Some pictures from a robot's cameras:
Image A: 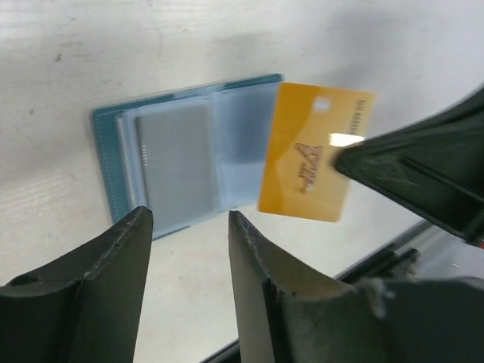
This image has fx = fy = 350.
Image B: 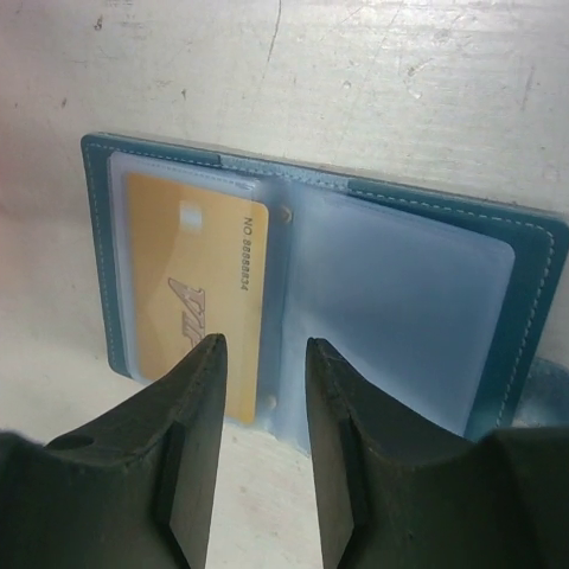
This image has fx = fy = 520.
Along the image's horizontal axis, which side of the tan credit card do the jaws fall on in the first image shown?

left

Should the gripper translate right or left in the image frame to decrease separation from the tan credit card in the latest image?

left

